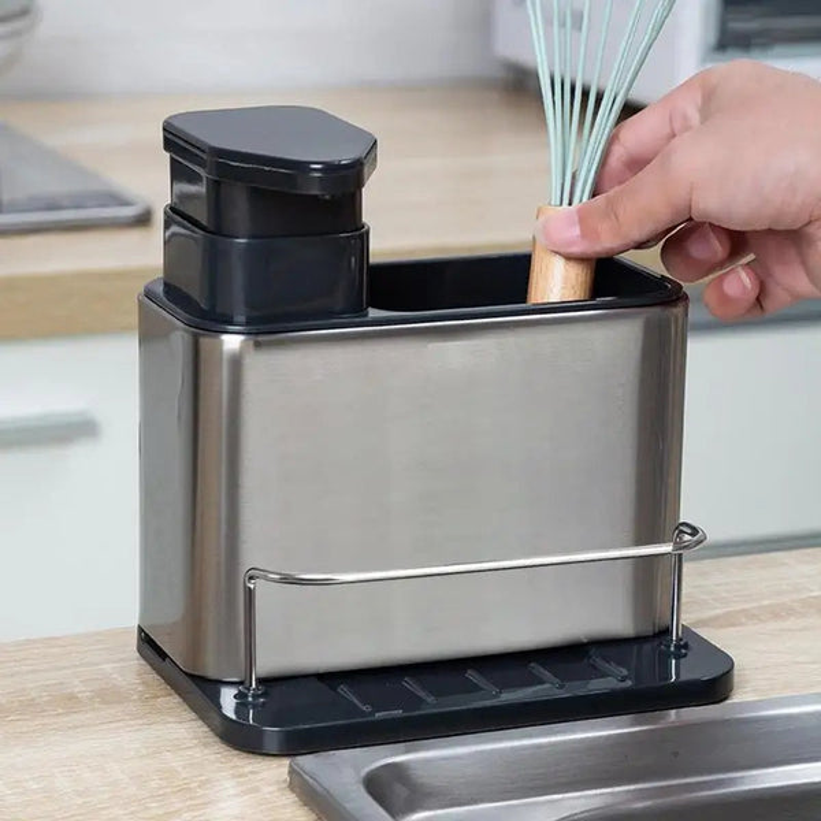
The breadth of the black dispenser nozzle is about 7 cm.
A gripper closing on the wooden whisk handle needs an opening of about 3 cm.
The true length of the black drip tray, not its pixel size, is 19 cm.
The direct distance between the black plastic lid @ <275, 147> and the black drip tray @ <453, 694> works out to 21 cm.
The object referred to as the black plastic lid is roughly 7 cm long.
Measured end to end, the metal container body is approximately 19 cm.
